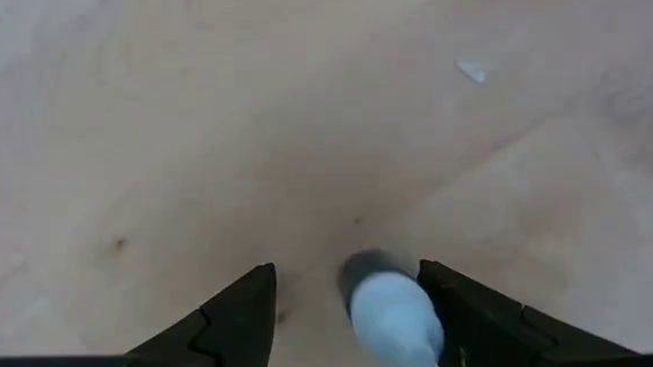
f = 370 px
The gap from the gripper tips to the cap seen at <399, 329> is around 3.6 cm.
